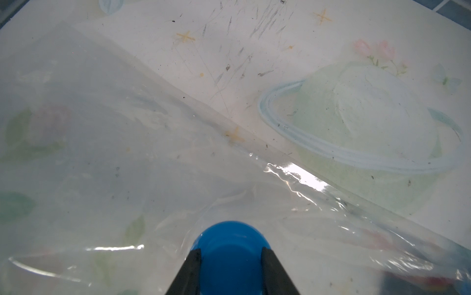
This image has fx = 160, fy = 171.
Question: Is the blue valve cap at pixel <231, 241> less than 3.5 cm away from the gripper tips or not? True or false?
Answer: True

